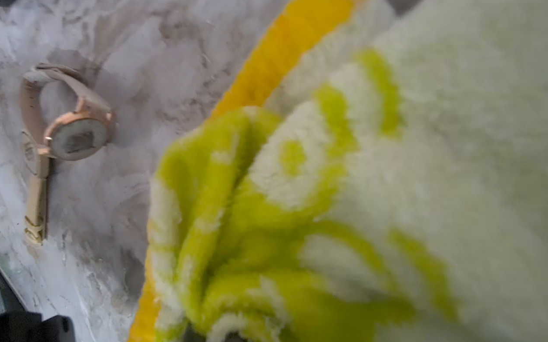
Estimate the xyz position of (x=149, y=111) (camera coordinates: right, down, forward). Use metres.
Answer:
(-0.059, -0.026, 0.129)

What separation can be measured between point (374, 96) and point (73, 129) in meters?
0.133

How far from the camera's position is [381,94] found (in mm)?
66

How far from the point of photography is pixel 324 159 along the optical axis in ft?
0.234

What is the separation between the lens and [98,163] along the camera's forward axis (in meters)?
0.162

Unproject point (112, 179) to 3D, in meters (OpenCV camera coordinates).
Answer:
(-0.095, 0.005, 0.158)

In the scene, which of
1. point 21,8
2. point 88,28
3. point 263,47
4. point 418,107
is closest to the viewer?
point 418,107

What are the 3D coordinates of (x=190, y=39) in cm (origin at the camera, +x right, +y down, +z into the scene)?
(-3.3, -4.9, 10.9)

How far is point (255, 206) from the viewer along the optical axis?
76 mm

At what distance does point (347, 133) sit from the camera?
69 millimetres

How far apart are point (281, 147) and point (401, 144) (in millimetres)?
25

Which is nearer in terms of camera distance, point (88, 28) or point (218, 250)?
point (218, 250)

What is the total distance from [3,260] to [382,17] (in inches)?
19.12

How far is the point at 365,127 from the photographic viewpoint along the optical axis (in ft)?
0.225

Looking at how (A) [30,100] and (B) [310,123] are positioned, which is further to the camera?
(A) [30,100]

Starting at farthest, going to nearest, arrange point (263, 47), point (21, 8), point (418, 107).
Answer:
point (21, 8)
point (263, 47)
point (418, 107)

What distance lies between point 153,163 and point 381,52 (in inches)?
4.32

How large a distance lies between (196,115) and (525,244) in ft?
0.322

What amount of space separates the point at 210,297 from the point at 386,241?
0.044 metres

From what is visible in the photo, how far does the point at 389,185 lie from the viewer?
69mm

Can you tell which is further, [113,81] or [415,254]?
[113,81]

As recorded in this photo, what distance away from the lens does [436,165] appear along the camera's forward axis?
0.065 meters

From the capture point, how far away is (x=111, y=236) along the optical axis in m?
0.173
